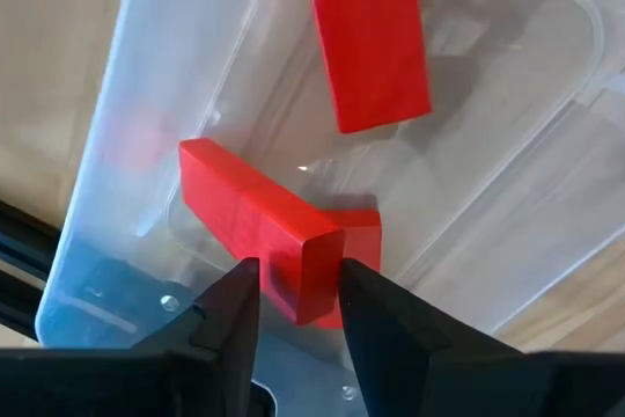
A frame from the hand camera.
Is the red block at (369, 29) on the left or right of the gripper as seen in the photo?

Going by the photo, right.

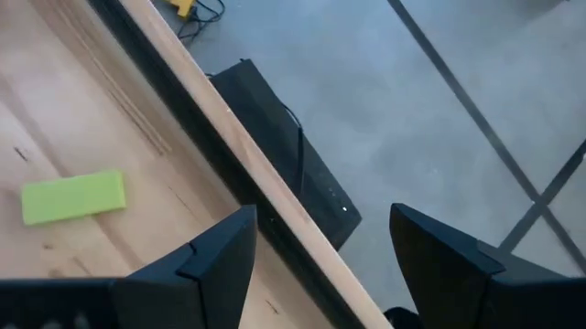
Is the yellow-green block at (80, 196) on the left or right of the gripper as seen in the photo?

Going by the photo, left.

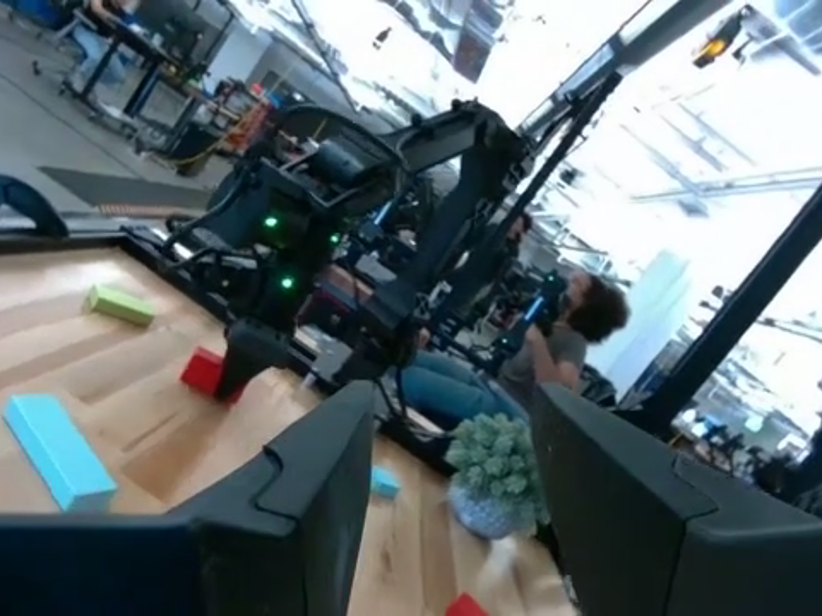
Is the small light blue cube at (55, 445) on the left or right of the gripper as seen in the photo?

Going by the photo, left.

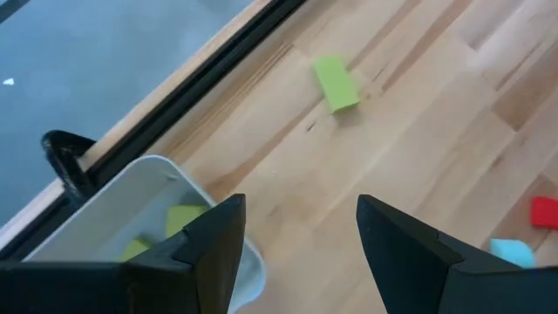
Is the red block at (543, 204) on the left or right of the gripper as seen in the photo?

Going by the photo, right.

